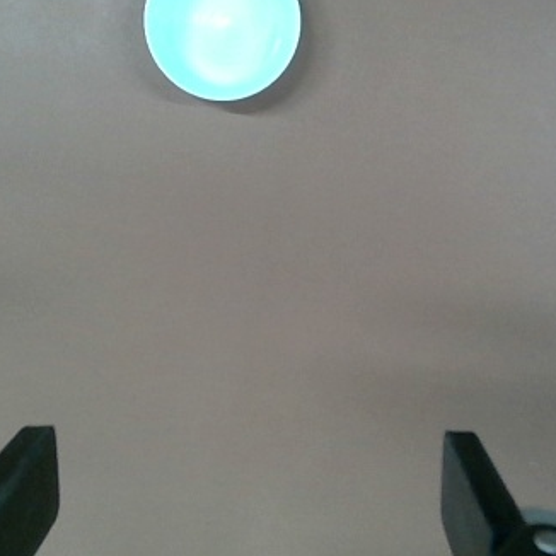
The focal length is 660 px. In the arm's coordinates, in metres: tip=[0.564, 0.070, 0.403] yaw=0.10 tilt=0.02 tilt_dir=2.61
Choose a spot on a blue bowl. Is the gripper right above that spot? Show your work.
Blue bowl: at (222, 23)
Spot straight below the gripper: (291, 228)
Offset right in the picture: about -0.053 m
Offset up in the picture: about 0.169 m
Picture right, in the arm's axes = (cos(yaw), sin(yaw)) = (cos(0.10), sin(0.10)) = (0.995, 0.100)
Picture up, in the arm's axes = (-sin(yaw), cos(yaw)) = (-0.100, 0.995)
Move = offset right * picture right + offset up * picture up = -0.053 * (0.995, 0.100) + 0.169 * (-0.100, 0.995) = (-0.070, 0.163) m
Goal = tip + move = (0.564, 0.070) + (-0.070, 0.163) = (0.494, 0.233) m
Distance to move = sqrt((-0.070)^2 + 0.163^2) = 0.177 m
Lined up (within 0.02 m)? 0.177 >= 0.02, so no
